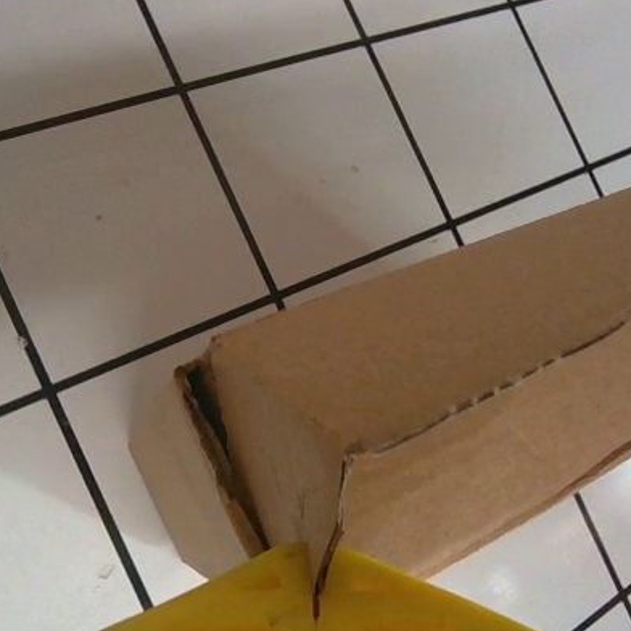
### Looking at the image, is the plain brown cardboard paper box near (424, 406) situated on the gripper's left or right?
Right, as far as I can tell.

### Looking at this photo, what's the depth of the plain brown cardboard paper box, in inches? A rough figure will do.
It's roughly 3 in from the lens.

